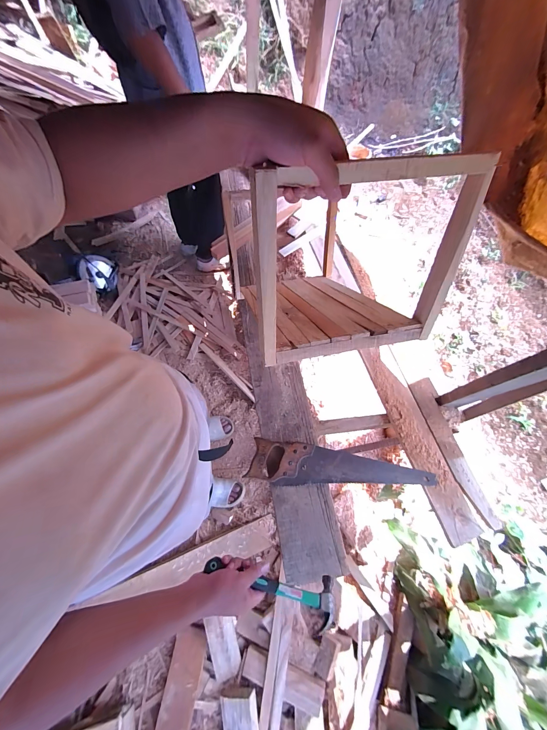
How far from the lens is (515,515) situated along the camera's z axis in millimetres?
1746

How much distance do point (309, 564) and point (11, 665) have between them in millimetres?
611

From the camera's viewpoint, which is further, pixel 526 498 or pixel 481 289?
pixel 481 289

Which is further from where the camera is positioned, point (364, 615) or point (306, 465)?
point (364, 615)

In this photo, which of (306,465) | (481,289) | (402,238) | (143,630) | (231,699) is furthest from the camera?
(402,238)

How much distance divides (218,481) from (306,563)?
693mm

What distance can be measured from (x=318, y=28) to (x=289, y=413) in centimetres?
151.0

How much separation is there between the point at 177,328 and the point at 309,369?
796mm

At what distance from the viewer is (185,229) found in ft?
5.86

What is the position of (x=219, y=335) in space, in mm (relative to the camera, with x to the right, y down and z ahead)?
(-305, -164, 1588)

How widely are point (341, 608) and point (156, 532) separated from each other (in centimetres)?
105.8

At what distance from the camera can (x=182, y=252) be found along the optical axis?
184.9 centimetres

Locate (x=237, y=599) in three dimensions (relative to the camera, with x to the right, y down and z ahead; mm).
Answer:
(-60, 385, 450)

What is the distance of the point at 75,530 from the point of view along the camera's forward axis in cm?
21.8

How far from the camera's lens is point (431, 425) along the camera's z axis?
817 millimetres

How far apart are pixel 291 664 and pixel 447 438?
99.8cm

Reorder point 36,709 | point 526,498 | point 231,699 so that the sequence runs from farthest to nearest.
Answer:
point 526,498, point 231,699, point 36,709

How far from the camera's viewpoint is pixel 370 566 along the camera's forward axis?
44.06 inches

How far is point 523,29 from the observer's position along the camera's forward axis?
577 mm

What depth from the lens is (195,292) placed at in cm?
171.2

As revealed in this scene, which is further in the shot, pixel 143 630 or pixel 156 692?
pixel 156 692

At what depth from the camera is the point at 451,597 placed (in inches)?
35.79

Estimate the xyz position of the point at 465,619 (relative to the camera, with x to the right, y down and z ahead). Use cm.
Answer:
(57.9, 76.8, 82.8)
